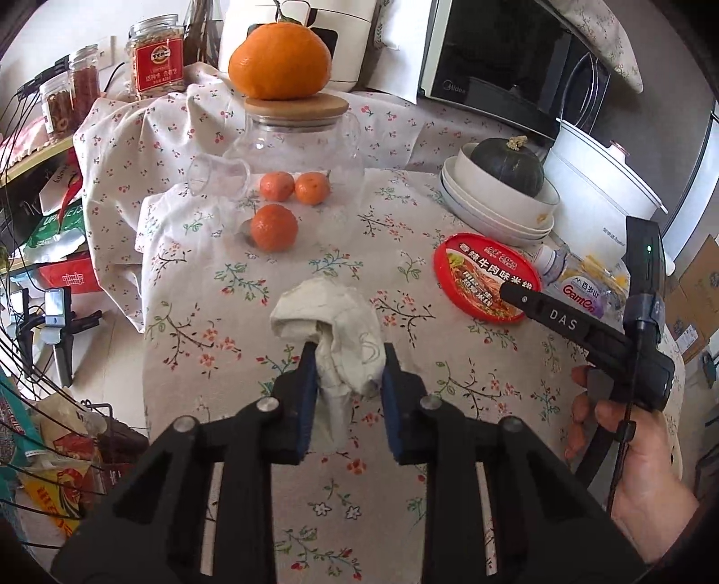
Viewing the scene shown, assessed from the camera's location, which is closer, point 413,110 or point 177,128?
point 177,128

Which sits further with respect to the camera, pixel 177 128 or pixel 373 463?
pixel 177 128

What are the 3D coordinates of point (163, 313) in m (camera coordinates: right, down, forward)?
(-0.142, 0.023, 0.178)

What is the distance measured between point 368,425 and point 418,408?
9.4 centimetres

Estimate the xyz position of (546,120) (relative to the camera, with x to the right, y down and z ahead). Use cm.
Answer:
(38.0, -31.2, 35.7)

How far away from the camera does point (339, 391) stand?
0.336 feet

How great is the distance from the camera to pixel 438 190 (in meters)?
0.362

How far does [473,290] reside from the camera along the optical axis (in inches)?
9.14

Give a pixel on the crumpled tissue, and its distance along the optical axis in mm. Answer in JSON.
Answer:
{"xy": [335, 332], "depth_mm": 104}

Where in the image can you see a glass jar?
[296,143]

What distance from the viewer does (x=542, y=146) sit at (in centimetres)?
42.3

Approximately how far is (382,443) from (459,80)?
42.2cm

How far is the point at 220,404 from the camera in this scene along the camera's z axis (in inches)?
5.76

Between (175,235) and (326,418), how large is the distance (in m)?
0.228

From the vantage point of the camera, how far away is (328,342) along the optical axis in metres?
0.107

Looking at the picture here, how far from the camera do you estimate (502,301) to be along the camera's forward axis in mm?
228

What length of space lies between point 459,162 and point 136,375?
66.5cm

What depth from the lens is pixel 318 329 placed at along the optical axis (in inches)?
4.28

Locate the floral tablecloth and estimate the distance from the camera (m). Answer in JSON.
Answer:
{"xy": [359, 494], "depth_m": 0.124}

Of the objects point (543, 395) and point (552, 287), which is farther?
point (552, 287)
